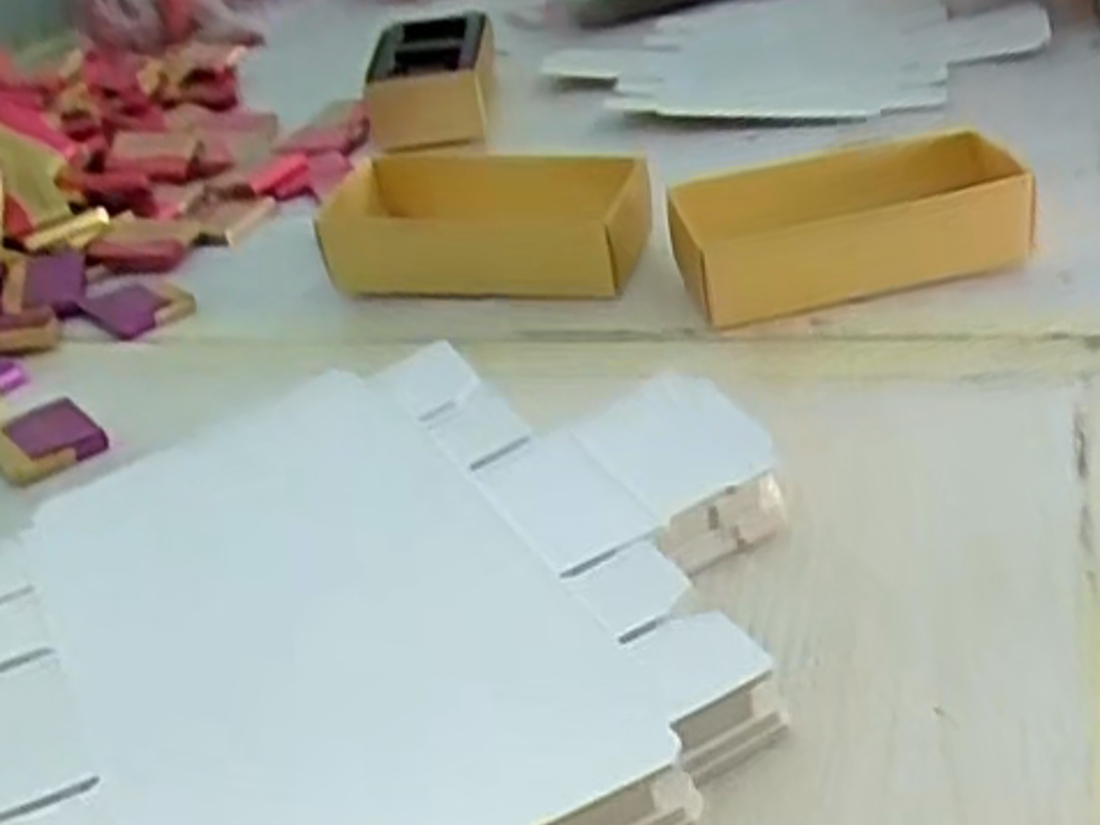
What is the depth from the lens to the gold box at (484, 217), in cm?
49.6
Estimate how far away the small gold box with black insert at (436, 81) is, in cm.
65.1
